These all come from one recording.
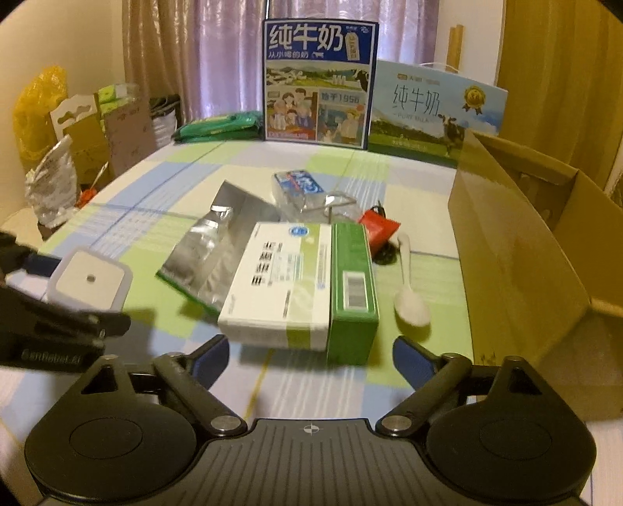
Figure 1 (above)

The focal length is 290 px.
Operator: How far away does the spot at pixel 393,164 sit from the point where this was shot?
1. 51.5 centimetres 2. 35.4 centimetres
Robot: 1. 51.5 centimetres
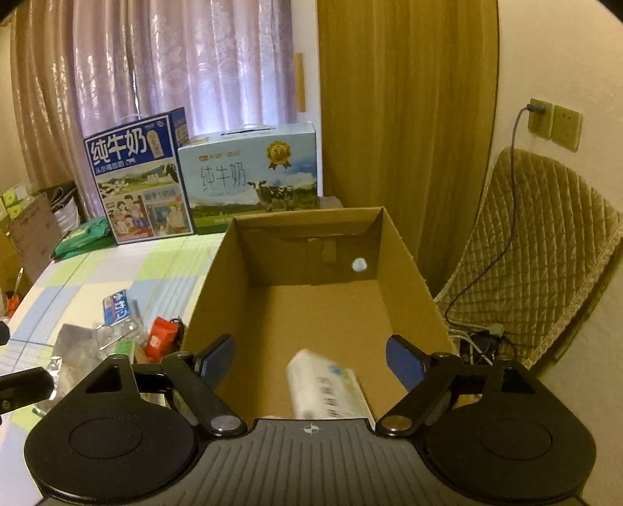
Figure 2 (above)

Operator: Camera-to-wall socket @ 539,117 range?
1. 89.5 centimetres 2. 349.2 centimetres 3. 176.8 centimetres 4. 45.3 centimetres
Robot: 4. 45.3 centimetres
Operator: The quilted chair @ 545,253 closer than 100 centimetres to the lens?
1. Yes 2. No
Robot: 1. Yes
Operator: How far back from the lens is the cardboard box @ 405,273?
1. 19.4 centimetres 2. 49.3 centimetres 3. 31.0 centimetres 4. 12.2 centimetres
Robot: 3. 31.0 centimetres
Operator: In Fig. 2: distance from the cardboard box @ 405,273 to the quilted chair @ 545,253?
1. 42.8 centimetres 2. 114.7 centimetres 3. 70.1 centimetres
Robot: 1. 42.8 centimetres
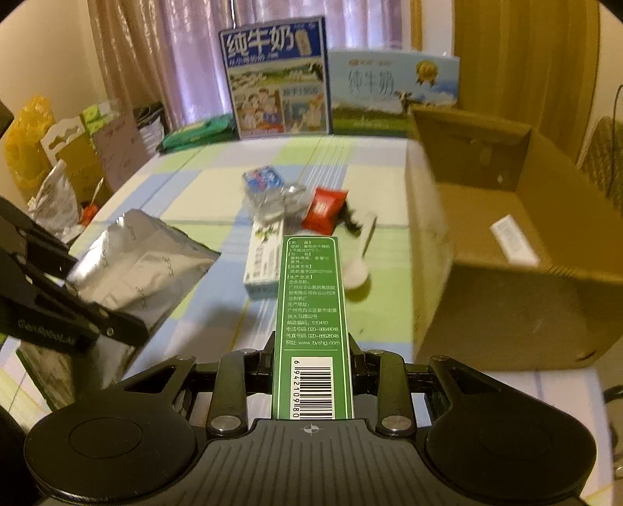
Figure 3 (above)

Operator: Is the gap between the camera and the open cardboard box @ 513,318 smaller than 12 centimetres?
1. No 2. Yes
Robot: 1. No
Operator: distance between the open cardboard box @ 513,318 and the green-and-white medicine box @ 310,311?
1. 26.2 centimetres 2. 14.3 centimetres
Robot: 2. 14.3 centimetres
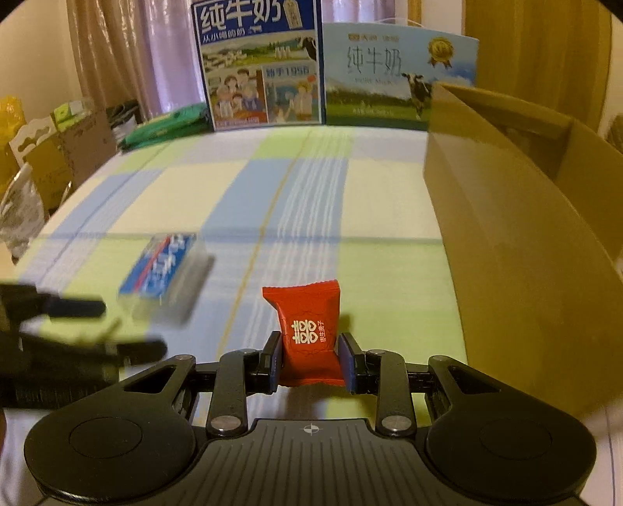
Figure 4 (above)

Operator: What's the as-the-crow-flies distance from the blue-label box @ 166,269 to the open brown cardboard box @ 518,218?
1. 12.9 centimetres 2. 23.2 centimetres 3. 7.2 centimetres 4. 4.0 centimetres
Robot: 2. 23.2 centimetres
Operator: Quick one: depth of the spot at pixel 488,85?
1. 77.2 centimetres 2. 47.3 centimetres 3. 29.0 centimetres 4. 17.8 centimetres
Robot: 2. 47.3 centimetres
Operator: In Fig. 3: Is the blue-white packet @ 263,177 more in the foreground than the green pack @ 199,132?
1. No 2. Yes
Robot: 2. Yes
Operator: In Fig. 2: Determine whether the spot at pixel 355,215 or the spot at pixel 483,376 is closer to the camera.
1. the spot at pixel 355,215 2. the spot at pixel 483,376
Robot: 2. the spot at pixel 483,376
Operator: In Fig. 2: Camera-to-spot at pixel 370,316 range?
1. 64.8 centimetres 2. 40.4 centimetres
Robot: 2. 40.4 centimetres
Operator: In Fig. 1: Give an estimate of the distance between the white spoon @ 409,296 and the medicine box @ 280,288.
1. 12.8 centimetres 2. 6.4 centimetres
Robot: 1. 12.8 centimetres
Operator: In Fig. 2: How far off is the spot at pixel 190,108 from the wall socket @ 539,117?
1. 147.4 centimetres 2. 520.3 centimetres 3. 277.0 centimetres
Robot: 1. 147.4 centimetres
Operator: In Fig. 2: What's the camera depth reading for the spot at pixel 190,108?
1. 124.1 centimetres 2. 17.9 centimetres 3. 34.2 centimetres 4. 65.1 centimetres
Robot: 1. 124.1 centimetres
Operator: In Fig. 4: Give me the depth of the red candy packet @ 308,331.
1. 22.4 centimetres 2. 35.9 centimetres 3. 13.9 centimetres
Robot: 3. 13.9 centimetres
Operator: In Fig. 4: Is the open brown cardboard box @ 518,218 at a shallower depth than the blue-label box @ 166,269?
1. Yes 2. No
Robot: 1. Yes
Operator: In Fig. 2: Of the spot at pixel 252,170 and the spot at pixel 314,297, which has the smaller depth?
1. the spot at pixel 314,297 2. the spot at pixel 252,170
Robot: 1. the spot at pixel 314,297
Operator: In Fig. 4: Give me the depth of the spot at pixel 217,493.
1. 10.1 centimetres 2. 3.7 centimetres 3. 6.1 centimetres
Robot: 2. 3.7 centimetres
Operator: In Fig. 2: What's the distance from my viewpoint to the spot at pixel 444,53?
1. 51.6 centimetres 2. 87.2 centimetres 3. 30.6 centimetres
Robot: 1. 51.6 centimetres
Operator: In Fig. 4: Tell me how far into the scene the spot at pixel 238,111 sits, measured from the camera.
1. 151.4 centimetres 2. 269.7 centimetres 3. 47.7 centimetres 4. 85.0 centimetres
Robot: 3. 47.7 centimetres
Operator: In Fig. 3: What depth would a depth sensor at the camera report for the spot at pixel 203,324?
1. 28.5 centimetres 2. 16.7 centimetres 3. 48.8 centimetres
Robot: 1. 28.5 centimetres
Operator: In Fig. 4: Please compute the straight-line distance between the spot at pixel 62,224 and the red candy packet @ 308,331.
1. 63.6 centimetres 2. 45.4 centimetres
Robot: 2. 45.4 centimetres
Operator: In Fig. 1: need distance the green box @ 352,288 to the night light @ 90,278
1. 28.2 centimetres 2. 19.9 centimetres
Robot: 2. 19.9 centimetres
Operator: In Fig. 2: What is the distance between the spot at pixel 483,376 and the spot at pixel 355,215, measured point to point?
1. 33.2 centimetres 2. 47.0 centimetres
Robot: 1. 33.2 centimetres
